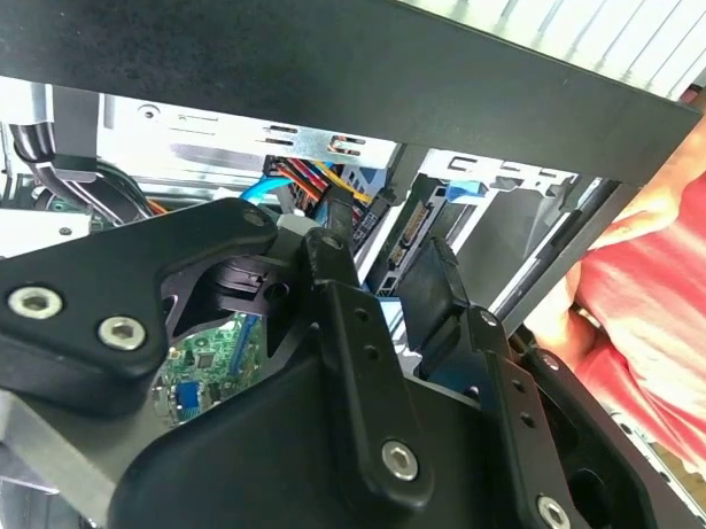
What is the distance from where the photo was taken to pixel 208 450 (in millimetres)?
65

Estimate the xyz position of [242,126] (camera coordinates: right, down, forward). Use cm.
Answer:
(-3.0, -3.7, 12.2)

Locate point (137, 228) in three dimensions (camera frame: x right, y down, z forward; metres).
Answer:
(-0.043, -0.007, 0.090)

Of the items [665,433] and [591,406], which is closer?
[591,406]

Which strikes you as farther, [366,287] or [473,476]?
[366,287]

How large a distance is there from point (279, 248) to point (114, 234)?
0.04 metres

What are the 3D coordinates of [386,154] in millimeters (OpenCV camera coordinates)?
(11, -36, 147)

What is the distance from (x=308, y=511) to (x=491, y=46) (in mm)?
125

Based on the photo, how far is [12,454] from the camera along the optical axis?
0.225 feet

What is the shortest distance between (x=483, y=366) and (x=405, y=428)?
0.04 m

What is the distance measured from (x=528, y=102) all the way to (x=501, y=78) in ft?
0.06

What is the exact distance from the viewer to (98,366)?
0.06 meters

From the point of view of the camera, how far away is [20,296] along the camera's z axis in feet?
0.22

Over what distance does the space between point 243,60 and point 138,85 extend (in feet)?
0.08

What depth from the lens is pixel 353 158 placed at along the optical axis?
0.14 m

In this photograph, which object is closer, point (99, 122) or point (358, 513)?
point (358, 513)

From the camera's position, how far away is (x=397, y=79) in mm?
125

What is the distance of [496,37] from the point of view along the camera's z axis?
12.7cm

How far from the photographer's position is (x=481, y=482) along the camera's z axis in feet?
0.26

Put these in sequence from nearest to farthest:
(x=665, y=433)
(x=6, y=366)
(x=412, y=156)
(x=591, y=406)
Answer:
(x=6, y=366) < (x=591, y=406) < (x=412, y=156) < (x=665, y=433)

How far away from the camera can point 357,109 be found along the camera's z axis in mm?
127

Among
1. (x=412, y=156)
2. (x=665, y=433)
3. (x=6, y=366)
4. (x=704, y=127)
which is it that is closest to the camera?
(x=6, y=366)

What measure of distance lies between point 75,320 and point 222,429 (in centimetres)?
2.7
